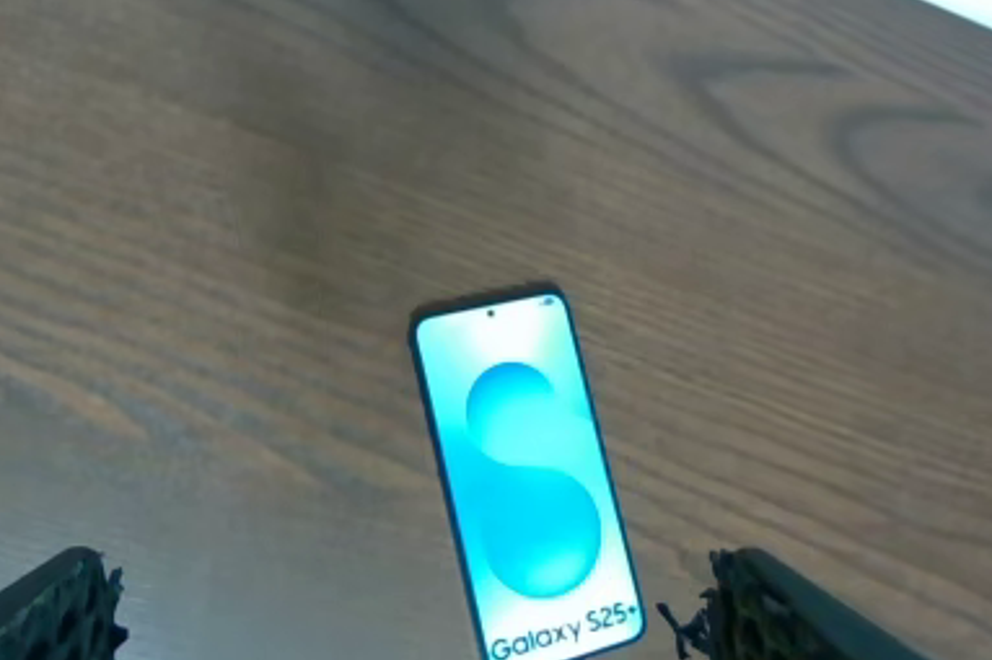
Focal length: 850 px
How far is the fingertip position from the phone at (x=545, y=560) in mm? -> 281 millimeters
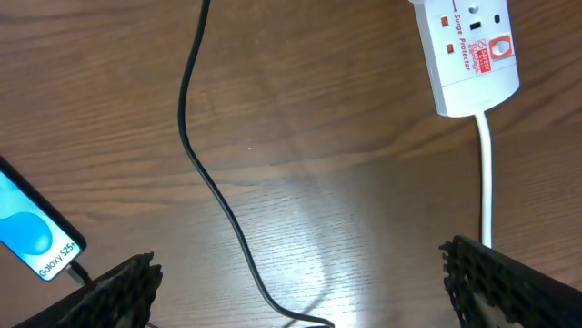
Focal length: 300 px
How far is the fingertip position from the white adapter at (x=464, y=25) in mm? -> 253 millimeters
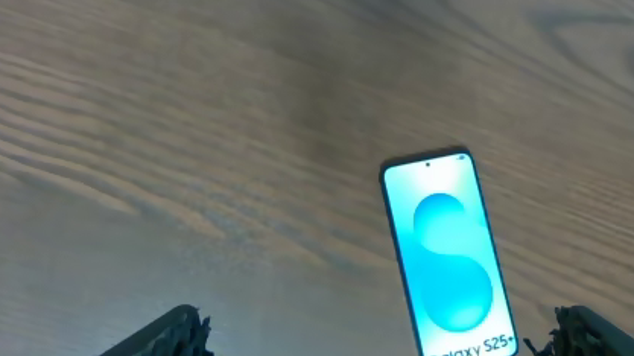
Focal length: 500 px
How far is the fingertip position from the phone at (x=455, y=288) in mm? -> 278 millimeters
